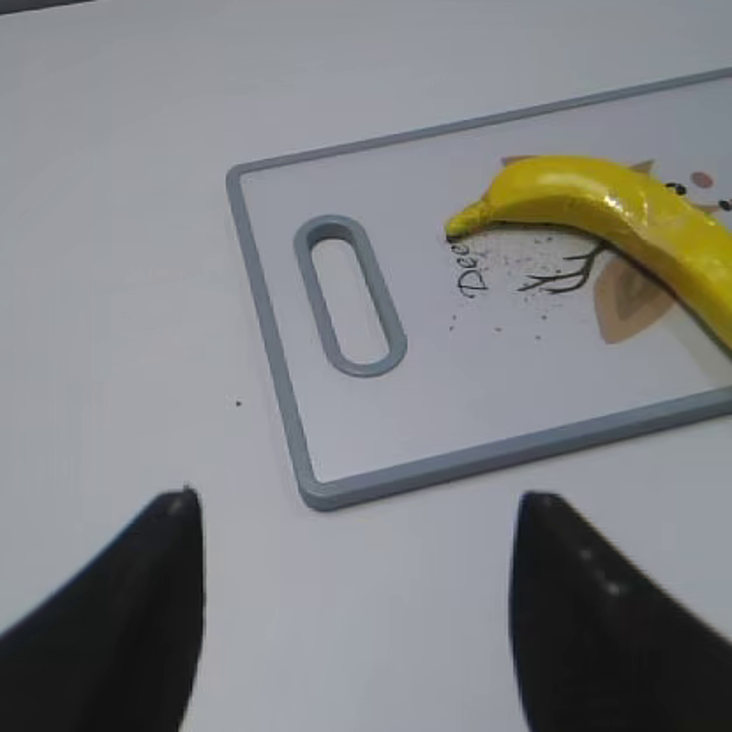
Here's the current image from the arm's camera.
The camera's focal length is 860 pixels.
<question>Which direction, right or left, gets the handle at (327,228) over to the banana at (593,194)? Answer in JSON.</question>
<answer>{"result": "right"}</answer>
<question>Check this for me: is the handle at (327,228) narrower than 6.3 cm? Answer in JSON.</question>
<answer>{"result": true}</answer>
